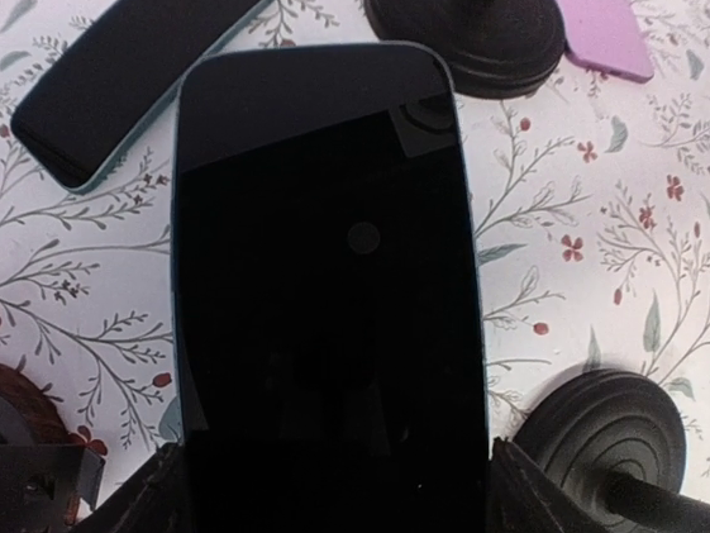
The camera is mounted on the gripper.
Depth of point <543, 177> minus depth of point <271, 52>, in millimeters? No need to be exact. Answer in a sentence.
The gap is 94 millimeters.

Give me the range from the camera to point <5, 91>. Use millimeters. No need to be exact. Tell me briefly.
166 millimeters or so.

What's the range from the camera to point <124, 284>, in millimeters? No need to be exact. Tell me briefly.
Close to 162 millimeters.

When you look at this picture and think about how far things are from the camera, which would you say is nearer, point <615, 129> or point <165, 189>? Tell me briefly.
Looks like point <165, 189>.

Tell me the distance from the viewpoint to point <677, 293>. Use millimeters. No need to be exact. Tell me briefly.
193 millimeters or so.

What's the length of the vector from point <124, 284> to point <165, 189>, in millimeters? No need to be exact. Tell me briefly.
Somewhere around 44 millimeters.

